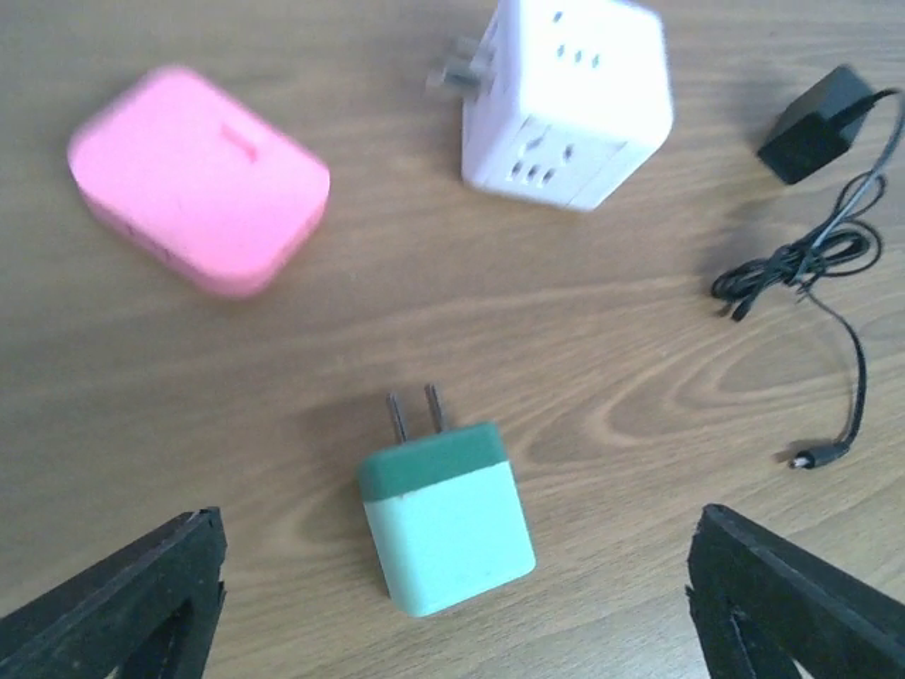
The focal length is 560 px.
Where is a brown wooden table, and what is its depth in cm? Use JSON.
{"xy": [637, 368], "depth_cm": 21.9}
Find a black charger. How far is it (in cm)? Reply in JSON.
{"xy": [827, 120], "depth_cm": 25.3}
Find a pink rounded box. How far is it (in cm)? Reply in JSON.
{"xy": [198, 177], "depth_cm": 16.7}
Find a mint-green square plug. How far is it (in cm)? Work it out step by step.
Pixel: (446, 517)
Opposite edges: (367, 516), (513, 475)
Apparent size = √((513 - 367)² + (516 - 475)²) = 152 px
True size ≈ 4.3 cm
Distance from the camera = focal length × true size / apparent size = 560 × 4.3 / 152 = 15.8 cm
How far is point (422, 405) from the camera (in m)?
0.19
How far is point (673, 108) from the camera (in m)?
0.27
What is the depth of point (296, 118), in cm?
20.3
